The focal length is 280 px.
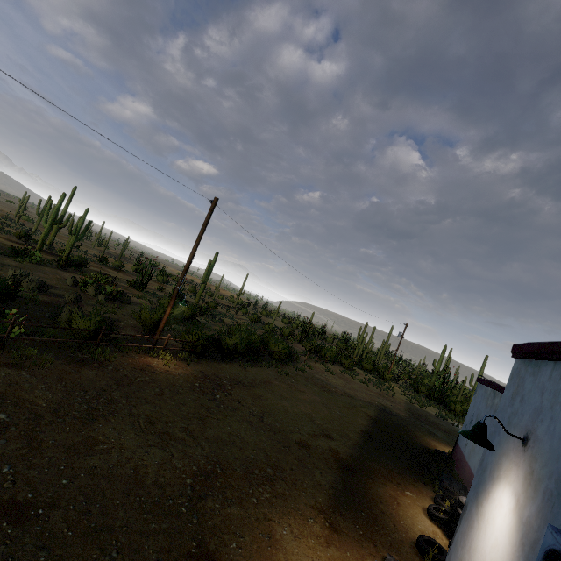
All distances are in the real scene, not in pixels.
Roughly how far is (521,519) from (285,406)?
30.9 feet

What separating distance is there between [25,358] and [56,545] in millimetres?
6510

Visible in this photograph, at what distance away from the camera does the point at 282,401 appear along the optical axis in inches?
492

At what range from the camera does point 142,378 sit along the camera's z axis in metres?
9.69

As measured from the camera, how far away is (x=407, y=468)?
10.7 m

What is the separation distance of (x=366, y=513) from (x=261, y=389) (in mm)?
6908

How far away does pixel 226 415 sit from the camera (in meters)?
9.07

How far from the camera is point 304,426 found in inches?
420

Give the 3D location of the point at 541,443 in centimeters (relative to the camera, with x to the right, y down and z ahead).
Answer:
(328, 205, 353)

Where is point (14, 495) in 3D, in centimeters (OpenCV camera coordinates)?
(-395, 319, 416)

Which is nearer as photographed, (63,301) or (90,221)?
(63,301)

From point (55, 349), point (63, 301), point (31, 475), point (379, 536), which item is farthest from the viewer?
point (63, 301)

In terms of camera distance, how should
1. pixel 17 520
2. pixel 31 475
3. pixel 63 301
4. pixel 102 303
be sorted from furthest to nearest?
pixel 102 303 → pixel 63 301 → pixel 31 475 → pixel 17 520

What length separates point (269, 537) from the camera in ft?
17.1

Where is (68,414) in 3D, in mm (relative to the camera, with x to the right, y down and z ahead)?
(-4820, 3044, 6387)

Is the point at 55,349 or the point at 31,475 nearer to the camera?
the point at 31,475

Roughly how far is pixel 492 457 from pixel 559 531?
335 centimetres

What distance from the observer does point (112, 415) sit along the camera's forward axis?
691cm

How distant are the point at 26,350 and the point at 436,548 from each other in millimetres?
12020

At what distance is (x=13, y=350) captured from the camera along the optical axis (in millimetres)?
7855

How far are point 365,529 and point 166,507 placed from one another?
4575 mm

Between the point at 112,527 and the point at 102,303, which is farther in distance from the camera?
the point at 102,303

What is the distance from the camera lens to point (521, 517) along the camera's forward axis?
3.38m
